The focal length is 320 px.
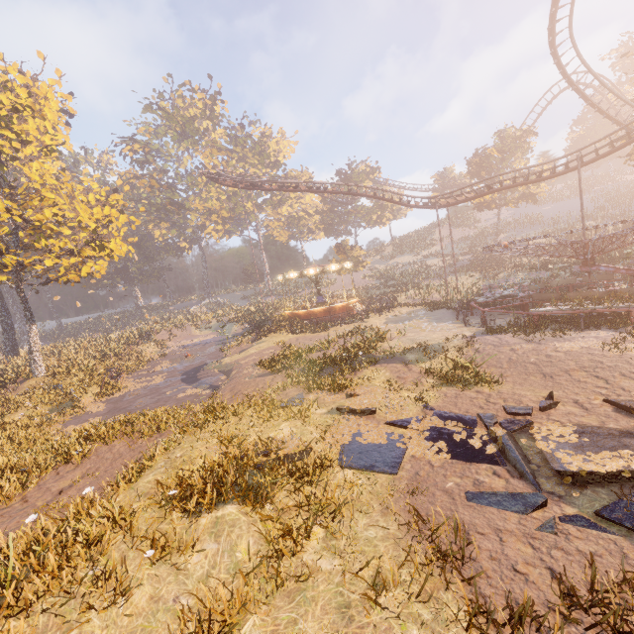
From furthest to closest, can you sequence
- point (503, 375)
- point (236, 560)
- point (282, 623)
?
point (503, 375) > point (236, 560) > point (282, 623)

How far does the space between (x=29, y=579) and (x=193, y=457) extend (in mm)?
3232

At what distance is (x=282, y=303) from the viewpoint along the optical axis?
41.6 m

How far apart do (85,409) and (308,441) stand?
45.2 ft

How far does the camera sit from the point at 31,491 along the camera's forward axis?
7969mm

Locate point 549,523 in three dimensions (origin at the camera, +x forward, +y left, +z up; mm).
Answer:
(4707, -3449, -3067)

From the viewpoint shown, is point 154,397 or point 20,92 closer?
point 154,397

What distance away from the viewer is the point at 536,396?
8719 mm

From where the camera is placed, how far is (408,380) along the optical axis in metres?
11.2

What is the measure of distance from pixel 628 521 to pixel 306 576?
466 cm

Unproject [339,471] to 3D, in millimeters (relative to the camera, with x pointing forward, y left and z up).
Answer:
(7031, -494, -3417)

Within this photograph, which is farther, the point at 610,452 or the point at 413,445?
the point at 413,445

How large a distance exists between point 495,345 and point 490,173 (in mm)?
42226

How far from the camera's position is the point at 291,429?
8.77 m

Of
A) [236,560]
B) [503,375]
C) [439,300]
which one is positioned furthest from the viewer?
[439,300]

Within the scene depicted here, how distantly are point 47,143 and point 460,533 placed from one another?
28.9m

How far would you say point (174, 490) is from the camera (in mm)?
6297

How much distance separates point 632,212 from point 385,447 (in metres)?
57.1

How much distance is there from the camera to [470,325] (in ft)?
57.4

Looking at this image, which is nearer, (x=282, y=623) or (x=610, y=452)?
(x=282, y=623)

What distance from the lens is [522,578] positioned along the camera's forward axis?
161 inches

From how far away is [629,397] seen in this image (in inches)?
308

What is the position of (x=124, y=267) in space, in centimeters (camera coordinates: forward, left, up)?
(5525, 3358, 855)
